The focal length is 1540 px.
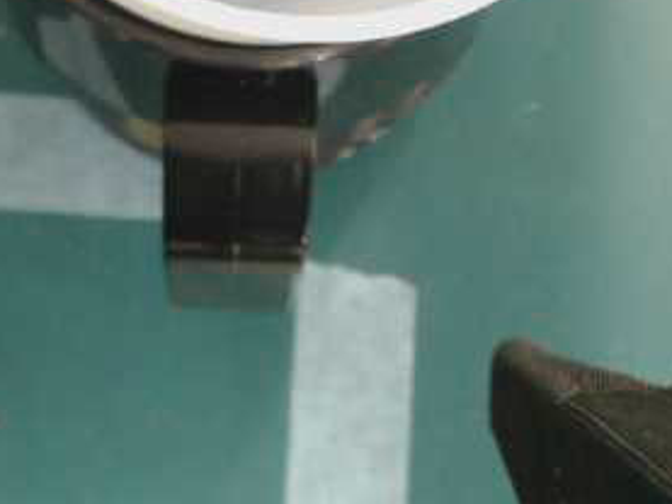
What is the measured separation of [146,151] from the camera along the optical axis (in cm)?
22.8

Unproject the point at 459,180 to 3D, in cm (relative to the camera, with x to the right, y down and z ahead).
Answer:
(1.8, -1.1, 23.1)

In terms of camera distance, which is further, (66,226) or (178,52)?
(66,226)

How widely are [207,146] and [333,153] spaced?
58mm

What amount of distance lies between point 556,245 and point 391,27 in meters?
0.09

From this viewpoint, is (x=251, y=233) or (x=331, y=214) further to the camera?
(x=331, y=214)

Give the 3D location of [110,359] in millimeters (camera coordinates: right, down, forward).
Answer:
(-33, 16, 222)

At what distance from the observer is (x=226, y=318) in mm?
224

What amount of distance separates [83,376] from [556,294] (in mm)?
70

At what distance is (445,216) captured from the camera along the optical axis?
22.9 cm

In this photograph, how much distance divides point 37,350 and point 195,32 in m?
0.07

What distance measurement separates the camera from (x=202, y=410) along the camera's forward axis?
22.2 cm

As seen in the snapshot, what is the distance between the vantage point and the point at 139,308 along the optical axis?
0.734 ft

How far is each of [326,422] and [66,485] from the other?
3.8 cm

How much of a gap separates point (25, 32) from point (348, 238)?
0.06 m

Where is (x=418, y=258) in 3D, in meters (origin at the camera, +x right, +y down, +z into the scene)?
(0.012, 0.001, 0.228)

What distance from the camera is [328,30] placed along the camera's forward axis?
14.9cm

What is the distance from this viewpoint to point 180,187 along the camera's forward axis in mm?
170

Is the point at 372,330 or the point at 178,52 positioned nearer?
the point at 178,52

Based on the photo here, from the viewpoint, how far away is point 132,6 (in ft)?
0.51

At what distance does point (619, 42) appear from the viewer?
0.24 metres
